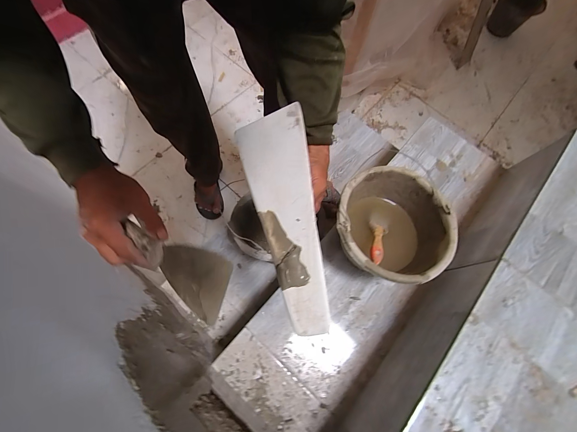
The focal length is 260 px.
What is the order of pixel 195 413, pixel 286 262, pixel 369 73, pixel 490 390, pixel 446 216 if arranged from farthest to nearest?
1. pixel 369 73
2. pixel 446 216
3. pixel 490 390
4. pixel 195 413
5. pixel 286 262

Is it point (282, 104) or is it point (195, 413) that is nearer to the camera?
point (195, 413)

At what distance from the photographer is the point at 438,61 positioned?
1.31 meters

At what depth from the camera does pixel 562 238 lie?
49.7cm

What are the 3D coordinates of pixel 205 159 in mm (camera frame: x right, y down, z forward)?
(-266, -181, 849)

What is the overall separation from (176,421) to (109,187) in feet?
0.93

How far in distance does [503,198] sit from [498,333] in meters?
0.38

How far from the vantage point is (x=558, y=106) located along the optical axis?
1.42 metres

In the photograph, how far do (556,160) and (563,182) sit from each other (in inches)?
2.99

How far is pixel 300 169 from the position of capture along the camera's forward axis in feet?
1.14

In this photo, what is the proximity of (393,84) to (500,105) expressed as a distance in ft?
1.89

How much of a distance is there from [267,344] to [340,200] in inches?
13.62

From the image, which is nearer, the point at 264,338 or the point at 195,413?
the point at 195,413

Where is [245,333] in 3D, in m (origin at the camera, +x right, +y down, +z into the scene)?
(-0.094, 0.254, 0.572)

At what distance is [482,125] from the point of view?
130.9 cm

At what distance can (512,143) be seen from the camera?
1273 mm

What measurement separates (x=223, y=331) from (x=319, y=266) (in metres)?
0.55

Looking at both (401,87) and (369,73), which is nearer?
(369,73)

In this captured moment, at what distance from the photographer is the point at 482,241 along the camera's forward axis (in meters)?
0.62

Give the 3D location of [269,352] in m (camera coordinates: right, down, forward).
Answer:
(-0.040, 0.292, 0.565)

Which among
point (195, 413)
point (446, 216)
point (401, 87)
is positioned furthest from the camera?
point (401, 87)

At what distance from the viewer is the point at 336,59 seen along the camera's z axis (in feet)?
1.26

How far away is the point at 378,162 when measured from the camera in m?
0.94
